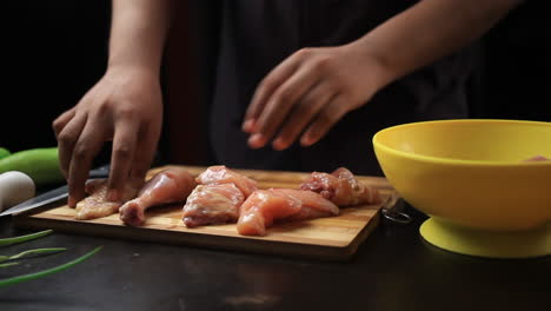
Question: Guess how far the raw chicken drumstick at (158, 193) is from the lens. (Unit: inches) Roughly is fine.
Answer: 42 in

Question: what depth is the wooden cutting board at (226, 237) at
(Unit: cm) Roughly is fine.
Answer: 96 cm

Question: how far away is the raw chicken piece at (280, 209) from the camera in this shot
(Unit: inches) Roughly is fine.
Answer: 39 in

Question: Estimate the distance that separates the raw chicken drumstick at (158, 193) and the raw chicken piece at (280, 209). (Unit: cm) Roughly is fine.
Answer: 16 cm

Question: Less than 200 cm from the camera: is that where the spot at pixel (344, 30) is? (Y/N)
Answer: Y

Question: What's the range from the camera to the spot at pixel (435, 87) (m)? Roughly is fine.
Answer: 1.40 m

